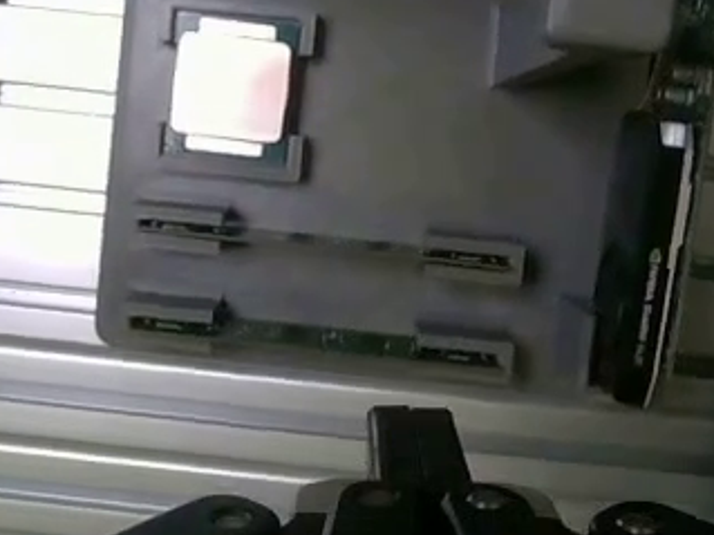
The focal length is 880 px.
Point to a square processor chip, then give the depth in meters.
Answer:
[233, 86], 0.320 meters

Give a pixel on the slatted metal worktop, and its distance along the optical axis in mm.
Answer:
(48, 401), 364 mm

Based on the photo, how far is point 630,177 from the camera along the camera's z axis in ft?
0.937

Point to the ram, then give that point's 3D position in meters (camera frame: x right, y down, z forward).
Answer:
(316,336), at (-0.016, 0.027, 0.349)

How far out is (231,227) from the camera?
335mm

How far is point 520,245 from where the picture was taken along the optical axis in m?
0.322

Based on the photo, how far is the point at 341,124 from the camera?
33.5 cm

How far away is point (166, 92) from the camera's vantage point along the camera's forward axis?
33.5 centimetres

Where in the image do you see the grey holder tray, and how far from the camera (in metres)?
(363, 169), 0.337 metres

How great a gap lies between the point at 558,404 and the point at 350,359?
0.084 metres

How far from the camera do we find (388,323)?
0.346 m

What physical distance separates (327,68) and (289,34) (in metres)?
0.021

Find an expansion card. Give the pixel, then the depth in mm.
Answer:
(656, 202), 267 mm

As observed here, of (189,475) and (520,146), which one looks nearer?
(520,146)

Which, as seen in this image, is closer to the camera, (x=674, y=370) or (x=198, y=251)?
(x=198, y=251)

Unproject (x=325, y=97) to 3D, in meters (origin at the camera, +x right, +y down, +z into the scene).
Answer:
(-0.012, -0.065, 0.334)

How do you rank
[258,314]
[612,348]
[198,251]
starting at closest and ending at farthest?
[612,348] → [198,251] → [258,314]

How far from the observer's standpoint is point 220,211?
0.324 metres

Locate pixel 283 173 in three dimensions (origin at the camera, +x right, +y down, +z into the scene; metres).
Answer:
(-0.028, -0.035, 0.328)

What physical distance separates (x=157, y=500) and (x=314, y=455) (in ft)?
0.220

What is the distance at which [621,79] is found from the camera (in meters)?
0.333

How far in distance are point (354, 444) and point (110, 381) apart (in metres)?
0.102
